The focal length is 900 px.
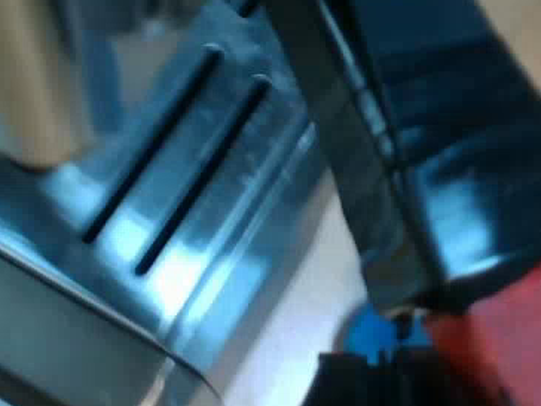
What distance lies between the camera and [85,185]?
0.24 meters

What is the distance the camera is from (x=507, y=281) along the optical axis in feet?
0.37

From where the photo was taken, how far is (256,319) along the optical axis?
10.26 inches

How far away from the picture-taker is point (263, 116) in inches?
9.98

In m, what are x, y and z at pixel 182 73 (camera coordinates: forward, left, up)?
(0.252, 0.024, 0.036)

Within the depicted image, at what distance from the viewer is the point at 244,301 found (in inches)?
9.59

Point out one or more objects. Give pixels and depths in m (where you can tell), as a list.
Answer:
- drip tray (165, 225): 0.241 m
- dark handle (433, 92)

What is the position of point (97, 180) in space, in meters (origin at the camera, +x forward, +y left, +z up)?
(0.240, 0.045, 0.006)

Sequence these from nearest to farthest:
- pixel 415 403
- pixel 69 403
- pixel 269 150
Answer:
pixel 415 403
pixel 69 403
pixel 269 150

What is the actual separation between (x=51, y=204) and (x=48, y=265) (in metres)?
0.02

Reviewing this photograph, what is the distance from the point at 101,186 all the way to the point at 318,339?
95 mm

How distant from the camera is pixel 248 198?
0.811 ft

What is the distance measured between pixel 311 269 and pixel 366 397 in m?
0.20

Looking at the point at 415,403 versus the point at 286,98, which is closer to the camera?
the point at 415,403

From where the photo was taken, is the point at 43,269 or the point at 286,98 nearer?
the point at 43,269

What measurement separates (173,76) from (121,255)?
0.169ft

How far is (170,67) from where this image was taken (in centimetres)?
25.2

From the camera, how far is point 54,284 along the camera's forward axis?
9.17 inches
